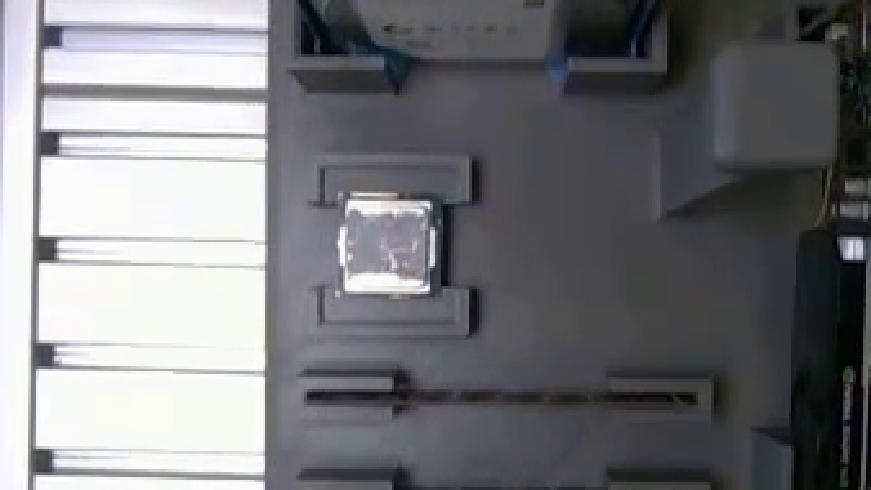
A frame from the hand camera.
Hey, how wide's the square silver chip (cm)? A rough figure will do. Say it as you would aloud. Four centimetres
